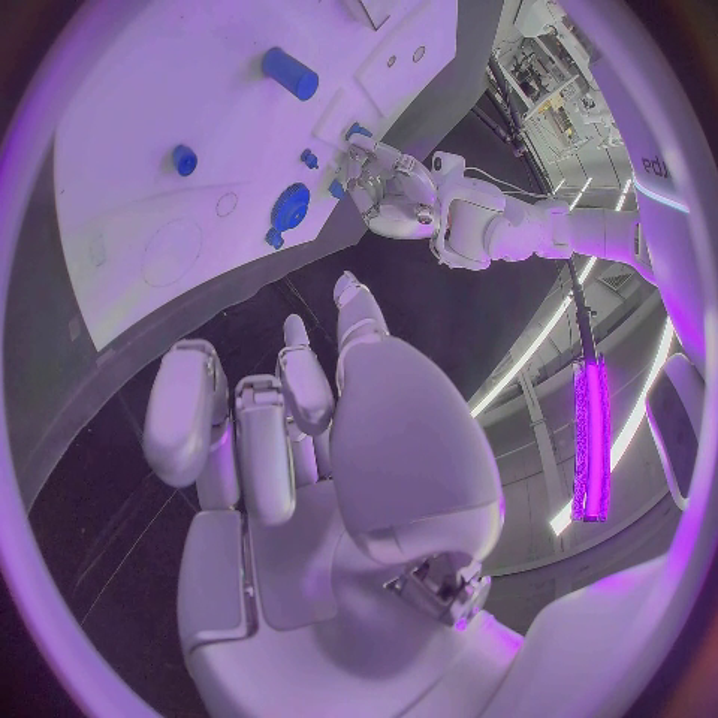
1. What's the distance from my viewpoint to the surface at x=455, y=305? (in m)
1.061
2. What's the camera's distance to the surface at x=501, y=449? (in m)
2.066
3. How far is the surface at x=521, y=413 to the surface at x=392, y=157? (in m)
2.904
4. Estimate the depth separation of the surface at x=521, y=413 relative to the surface at x=302, y=178. (in m)
1.802
5. Please report the distance between the lens and the surface at x=392, y=157. (in m)
0.187
